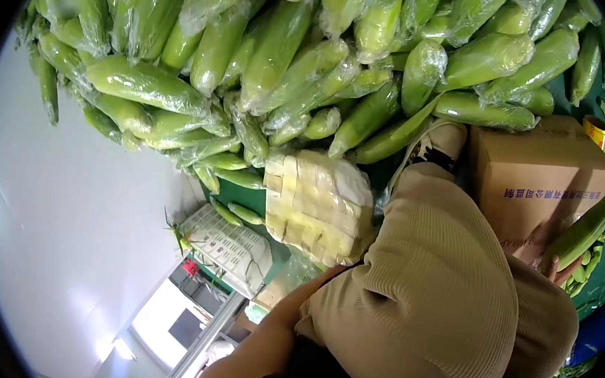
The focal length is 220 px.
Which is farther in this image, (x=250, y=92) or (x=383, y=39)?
(x=250, y=92)

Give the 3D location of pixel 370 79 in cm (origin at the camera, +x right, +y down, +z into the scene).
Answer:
(11.3, -18.4, 32.4)

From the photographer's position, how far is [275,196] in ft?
1.99

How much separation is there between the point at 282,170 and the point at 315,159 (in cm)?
10.8

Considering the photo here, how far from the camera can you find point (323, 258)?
57.3 cm

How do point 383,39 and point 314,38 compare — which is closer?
point 383,39

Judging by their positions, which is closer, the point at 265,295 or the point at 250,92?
the point at 250,92

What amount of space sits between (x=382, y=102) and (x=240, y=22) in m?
0.28

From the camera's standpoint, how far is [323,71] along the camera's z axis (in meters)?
0.26

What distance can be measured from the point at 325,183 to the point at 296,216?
142mm

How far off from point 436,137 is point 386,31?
0.25 metres

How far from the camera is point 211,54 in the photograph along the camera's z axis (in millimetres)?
235

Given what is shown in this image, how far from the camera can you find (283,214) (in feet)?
2.02

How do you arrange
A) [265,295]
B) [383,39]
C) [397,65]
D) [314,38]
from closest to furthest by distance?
[383,39]
[314,38]
[397,65]
[265,295]

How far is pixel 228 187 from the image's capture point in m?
1.11

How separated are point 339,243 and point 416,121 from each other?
34.0cm

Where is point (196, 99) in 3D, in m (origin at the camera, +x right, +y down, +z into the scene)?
(-0.164, -0.135, 0.288)

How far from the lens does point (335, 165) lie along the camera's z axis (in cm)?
47.5

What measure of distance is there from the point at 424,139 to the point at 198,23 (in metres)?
0.43

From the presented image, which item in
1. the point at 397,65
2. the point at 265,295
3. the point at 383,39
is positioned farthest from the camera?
the point at 265,295

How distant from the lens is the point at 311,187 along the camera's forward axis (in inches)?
21.09

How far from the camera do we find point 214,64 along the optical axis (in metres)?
0.26

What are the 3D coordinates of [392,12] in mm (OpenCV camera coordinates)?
(108, -216, 187)
